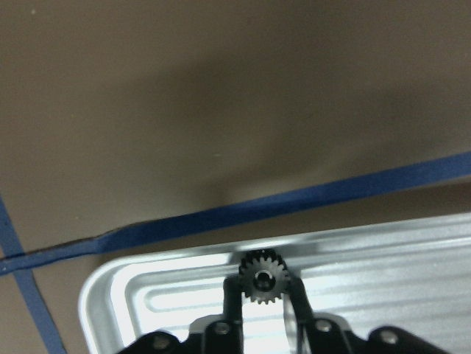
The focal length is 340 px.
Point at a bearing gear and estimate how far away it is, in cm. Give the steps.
Pixel: (263, 274)
Edge pixels: (264, 249), (264, 301)
Span in pixels = 301 − 249 = 52 px
True span ≈ 2.2 cm
Depth = focal length × true span / span in pixels = 340 × 2.2 / 52 = 14.4 cm
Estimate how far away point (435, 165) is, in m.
0.146
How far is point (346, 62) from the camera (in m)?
0.138
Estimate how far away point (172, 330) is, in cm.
16.9
